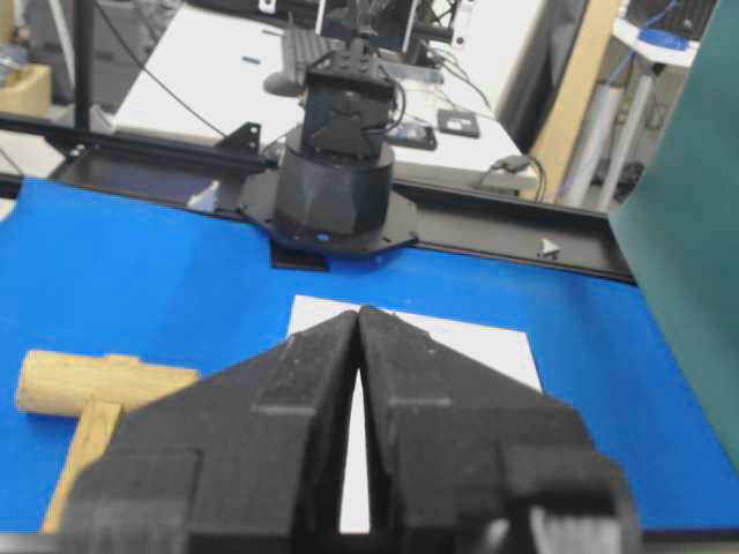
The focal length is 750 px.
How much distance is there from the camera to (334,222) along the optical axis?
76.7cm

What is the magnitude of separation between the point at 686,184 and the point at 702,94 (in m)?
0.083

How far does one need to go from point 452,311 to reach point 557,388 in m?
0.128

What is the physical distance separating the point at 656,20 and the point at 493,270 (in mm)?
1531

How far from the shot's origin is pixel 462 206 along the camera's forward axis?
0.940 m

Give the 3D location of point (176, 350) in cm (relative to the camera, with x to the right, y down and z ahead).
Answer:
(-14.8, 4.9, 59.0)

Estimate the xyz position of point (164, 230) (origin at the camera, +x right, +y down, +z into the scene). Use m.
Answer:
(-0.199, -0.057, 0.747)

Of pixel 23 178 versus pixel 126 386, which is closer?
pixel 126 386

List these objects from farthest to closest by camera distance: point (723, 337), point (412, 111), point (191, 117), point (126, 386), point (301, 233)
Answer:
point (412, 111) → point (191, 117) → point (301, 233) → point (723, 337) → point (126, 386)

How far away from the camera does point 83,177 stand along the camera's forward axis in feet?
2.720

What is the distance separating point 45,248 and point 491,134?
91.2cm

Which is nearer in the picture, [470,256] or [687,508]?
[687,508]

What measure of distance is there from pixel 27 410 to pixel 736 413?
0.528 m

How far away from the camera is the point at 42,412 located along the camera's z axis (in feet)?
1.638

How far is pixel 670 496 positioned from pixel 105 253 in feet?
1.696

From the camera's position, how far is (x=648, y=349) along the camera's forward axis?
0.719 m

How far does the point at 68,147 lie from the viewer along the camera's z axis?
92.6cm

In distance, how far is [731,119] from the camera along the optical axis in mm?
635

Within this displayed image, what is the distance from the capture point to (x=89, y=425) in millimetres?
480

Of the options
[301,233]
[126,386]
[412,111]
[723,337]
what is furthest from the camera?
[412,111]

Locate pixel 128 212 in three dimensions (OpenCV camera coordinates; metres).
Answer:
(-0.240, -0.076, 0.763)

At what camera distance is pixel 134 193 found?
81.0 cm

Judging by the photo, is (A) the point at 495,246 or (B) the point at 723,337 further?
(A) the point at 495,246
